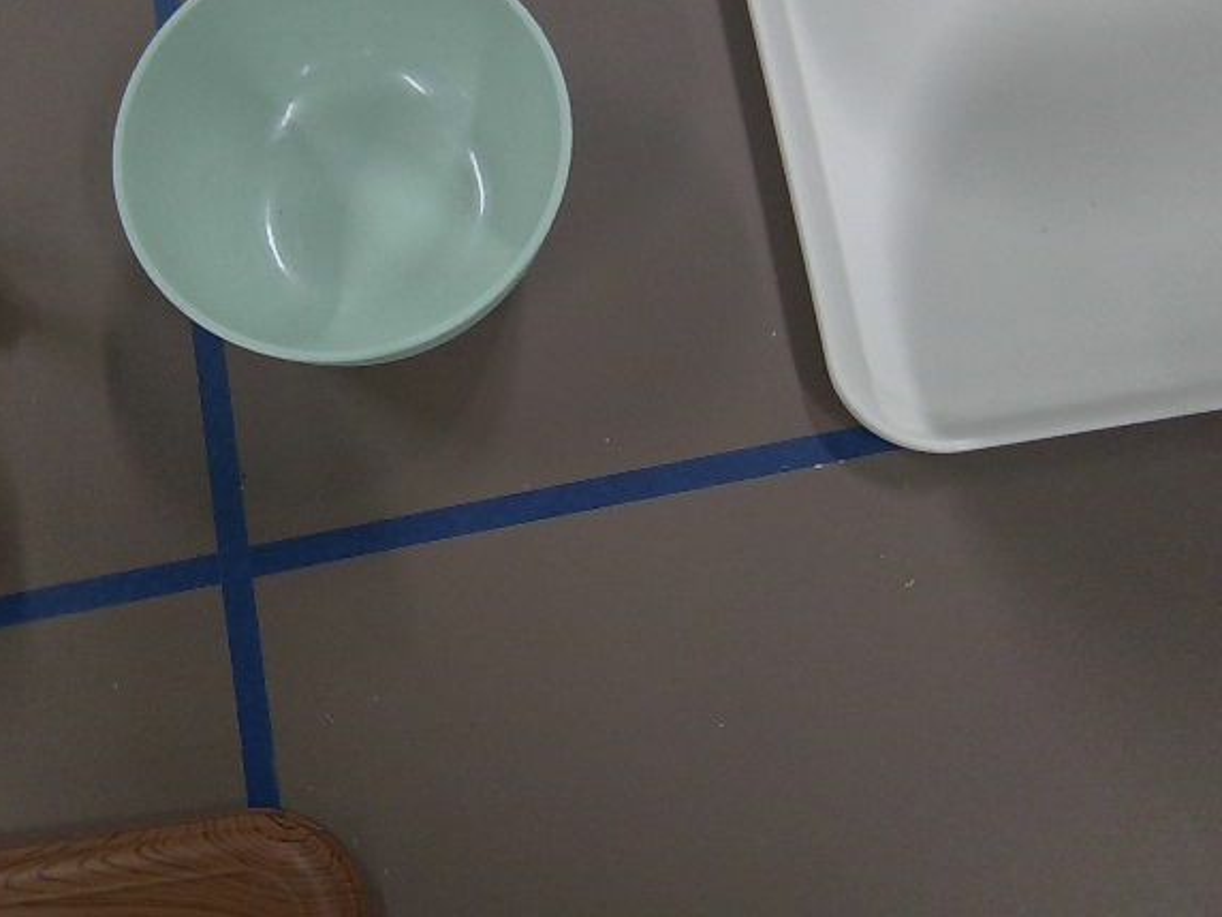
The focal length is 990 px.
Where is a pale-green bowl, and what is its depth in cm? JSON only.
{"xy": [340, 157], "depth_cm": 33.7}
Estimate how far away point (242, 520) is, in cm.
32.5
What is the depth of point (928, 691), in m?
0.303
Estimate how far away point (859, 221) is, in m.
0.332
